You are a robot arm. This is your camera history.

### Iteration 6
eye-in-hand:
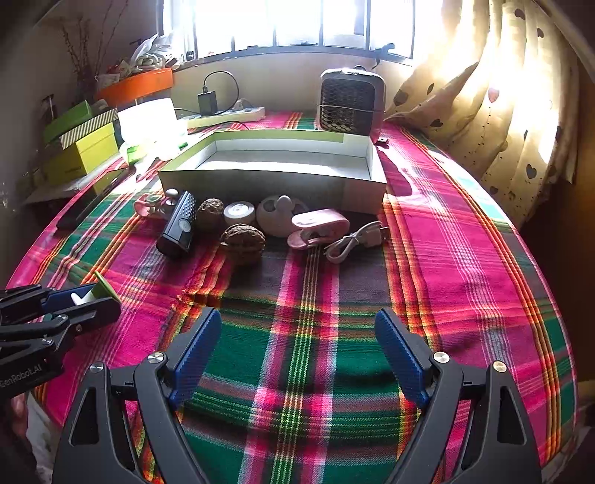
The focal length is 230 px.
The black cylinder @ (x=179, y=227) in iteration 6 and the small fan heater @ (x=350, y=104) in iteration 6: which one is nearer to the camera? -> Looks like the black cylinder.

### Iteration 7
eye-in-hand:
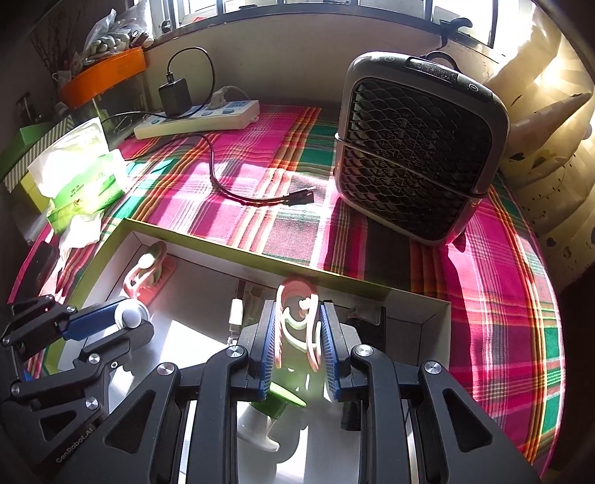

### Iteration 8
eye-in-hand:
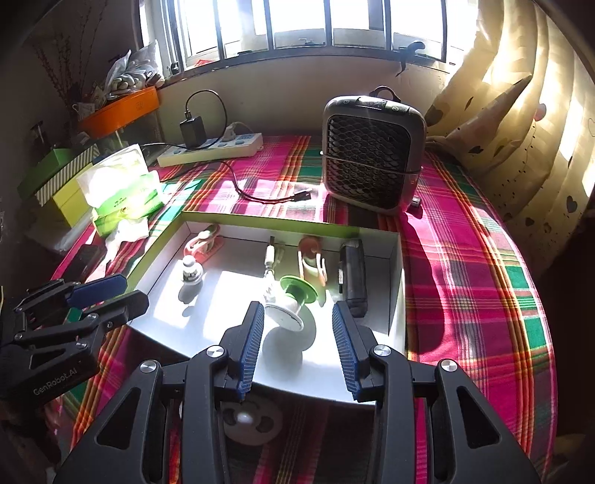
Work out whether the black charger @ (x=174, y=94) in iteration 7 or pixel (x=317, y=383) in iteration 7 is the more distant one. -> That's the black charger @ (x=174, y=94) in iteration 7.
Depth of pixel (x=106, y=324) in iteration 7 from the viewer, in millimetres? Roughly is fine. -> Roughly 110 millimeters from the viewpoint.
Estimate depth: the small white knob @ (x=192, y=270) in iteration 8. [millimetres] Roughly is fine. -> Roughly 206 millimeters from the viewpoint.
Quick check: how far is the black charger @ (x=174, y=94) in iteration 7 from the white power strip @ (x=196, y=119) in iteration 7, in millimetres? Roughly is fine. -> The distance is about 78 millimeters.
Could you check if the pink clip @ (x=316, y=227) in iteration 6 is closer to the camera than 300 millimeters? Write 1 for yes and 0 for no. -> 1
